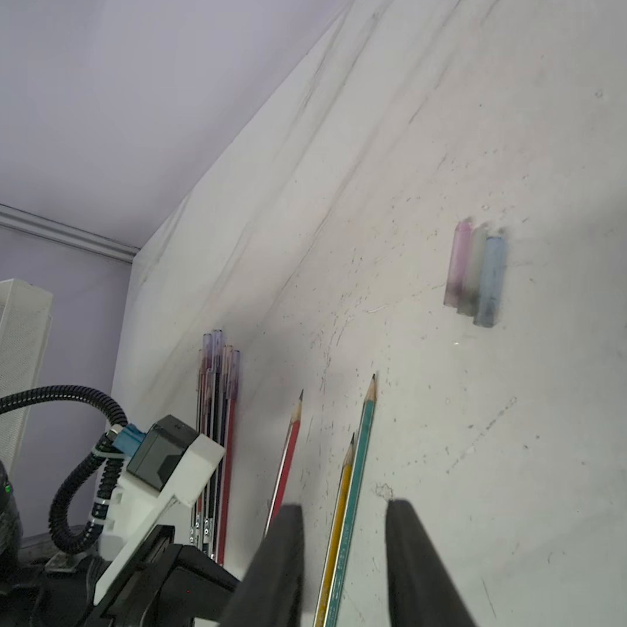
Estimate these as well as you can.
For the fingertips to be even with the yellow pencil seen at [348, 464], the arm must advance thirteen centimetres.
